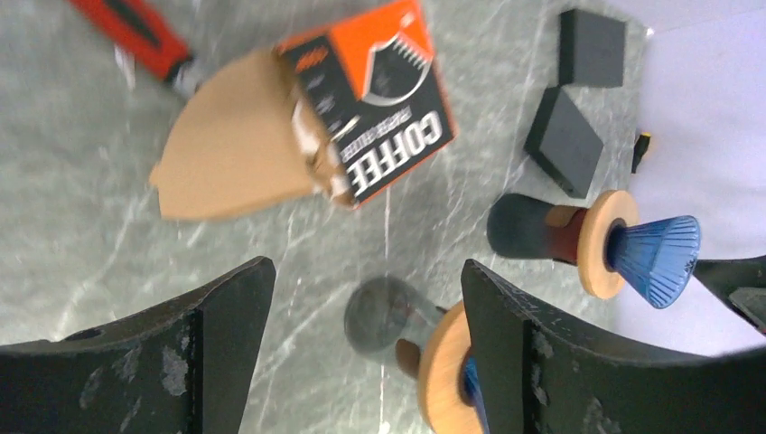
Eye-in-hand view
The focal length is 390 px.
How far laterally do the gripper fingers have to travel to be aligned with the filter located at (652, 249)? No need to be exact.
Right 266 millimetres

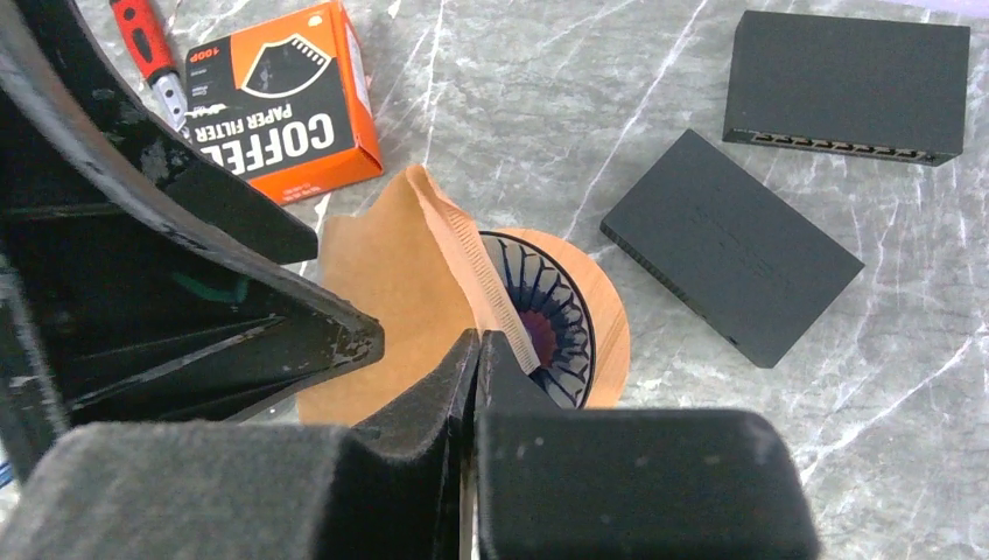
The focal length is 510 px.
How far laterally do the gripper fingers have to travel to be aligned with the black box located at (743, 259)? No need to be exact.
Right 178 millimetres

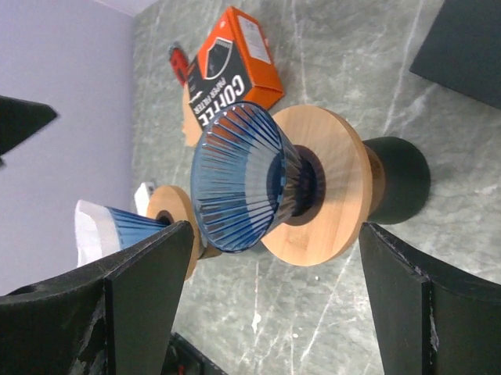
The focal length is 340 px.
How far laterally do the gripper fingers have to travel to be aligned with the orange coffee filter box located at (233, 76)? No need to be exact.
Left 70 millimetres

